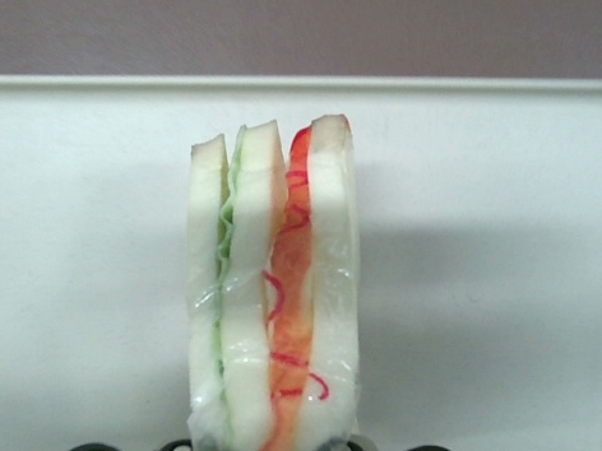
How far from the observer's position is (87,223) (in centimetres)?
23.3

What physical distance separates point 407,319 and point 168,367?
0.123m

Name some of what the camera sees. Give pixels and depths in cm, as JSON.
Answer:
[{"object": "sandwich", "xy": [273, 324], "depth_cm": 10.3}, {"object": "tray", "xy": [42, 300], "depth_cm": 23.6}]

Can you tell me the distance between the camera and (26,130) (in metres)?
0.227

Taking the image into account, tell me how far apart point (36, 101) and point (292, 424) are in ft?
0.652

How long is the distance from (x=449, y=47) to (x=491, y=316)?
137 mm

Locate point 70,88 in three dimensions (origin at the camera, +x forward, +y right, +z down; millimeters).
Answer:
(227, -103, -61)

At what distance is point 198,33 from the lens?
0.229 m

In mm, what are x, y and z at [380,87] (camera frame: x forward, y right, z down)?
(237, 38, -65)

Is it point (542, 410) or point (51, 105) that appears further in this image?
point (542, 410)

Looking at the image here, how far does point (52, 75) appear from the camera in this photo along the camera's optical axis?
0.743ft

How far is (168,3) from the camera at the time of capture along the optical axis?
22.7 centimetres

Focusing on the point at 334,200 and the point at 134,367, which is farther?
the point at 134,367

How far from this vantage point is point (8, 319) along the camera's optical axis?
23.6cm

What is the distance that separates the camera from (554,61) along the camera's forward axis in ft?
0.800

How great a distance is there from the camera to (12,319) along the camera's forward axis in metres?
0.236

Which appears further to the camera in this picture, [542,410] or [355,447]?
[542,410]

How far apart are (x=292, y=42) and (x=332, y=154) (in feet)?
0.448
